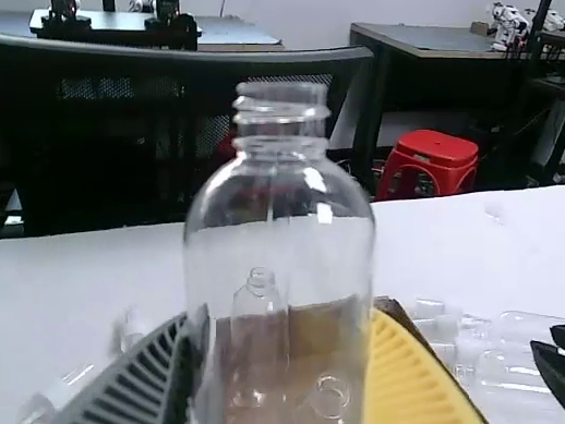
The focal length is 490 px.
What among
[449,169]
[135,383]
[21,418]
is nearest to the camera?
[135,383]

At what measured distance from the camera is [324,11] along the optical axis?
2266mm

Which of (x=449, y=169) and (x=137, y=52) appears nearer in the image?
(x=137, y=52)

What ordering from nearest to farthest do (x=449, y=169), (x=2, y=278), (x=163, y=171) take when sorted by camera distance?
(x=2, y=278) → (x=163, y=171) → (x=449, y=169)

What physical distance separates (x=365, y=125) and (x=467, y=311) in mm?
2123

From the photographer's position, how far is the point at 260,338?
0.102 metres

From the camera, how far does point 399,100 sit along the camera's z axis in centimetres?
243.3

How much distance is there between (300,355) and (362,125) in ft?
8.317

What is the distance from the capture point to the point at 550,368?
0.761 ft

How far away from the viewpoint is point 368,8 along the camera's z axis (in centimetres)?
231.6

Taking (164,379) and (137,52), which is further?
(137,52)

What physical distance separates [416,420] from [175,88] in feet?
1.778

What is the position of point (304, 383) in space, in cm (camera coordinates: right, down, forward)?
(0.5, 3.6, 10.3)

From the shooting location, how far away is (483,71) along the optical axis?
2446 mm

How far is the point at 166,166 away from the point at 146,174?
0.030 meters

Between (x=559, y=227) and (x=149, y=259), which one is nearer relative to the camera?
(x=149, y=259)

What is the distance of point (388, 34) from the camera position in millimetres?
2220

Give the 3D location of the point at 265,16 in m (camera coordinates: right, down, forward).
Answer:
(-0.076, -0.869, 2.205)

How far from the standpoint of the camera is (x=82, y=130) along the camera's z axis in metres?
0.607

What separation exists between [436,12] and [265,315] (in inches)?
103.71

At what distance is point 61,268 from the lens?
48.7 centimetres

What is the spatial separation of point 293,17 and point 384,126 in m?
0.701

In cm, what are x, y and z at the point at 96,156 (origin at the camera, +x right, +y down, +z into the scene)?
(-24.4, -7.3, 63.8)
